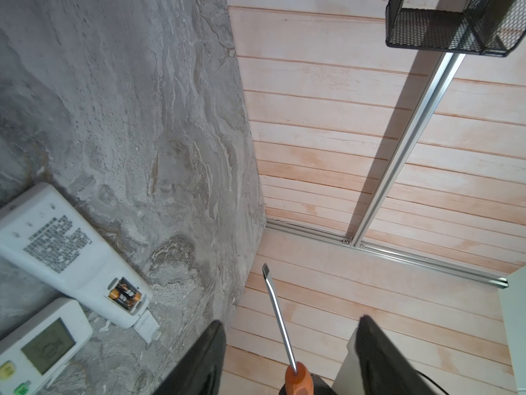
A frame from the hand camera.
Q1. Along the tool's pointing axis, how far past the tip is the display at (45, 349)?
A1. Approximately 5.6 cm.

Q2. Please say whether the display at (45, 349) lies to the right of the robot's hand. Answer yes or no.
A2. No.

